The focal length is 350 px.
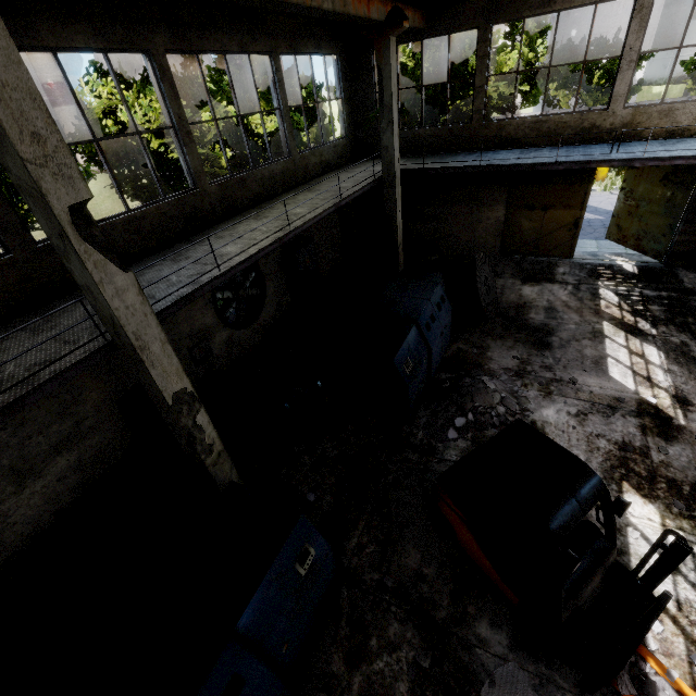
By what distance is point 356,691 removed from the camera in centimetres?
465

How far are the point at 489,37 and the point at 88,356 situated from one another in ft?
47.3

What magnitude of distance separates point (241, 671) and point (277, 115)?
42.1ft

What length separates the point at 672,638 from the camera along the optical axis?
184 inches

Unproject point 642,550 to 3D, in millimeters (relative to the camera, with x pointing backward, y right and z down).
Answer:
(-5539, 4682, 3228)

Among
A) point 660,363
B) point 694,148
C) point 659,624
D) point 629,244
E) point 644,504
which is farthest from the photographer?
point 629,244

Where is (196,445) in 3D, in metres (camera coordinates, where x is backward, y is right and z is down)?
(-6.02, -2.63, 1.68)

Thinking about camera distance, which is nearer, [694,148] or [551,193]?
[694,148]

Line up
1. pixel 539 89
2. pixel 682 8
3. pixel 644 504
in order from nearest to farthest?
pixel 644 504
pixel 539 89
pixel 682 8

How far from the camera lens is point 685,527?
18.8 feet

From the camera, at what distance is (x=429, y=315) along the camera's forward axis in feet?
29.1

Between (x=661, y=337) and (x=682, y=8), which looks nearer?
(x=661, y=337)

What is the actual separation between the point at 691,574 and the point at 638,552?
625 mm

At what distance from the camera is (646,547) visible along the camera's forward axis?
5.57 m

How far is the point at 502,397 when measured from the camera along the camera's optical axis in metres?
8.09

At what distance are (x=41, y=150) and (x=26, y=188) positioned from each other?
44 centimetres

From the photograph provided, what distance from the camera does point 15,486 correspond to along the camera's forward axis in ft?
20.5

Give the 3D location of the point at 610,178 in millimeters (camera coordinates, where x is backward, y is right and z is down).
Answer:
(-23062, 17405, -11207)

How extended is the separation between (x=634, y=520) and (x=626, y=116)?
38.8 ft

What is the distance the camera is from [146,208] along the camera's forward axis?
7.45m

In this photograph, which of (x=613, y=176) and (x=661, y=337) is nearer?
(x=661, y=337)

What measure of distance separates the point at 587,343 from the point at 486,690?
8.48 metres

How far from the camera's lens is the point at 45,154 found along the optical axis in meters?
3.50
